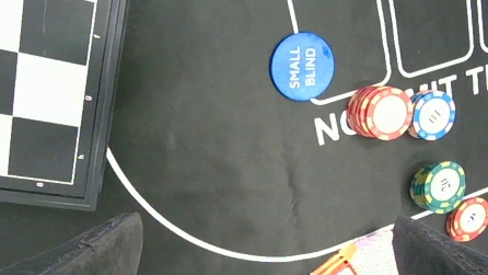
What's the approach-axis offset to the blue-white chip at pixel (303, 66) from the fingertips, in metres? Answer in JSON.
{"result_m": 0.18}
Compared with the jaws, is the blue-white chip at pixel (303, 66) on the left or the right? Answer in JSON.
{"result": "right"}
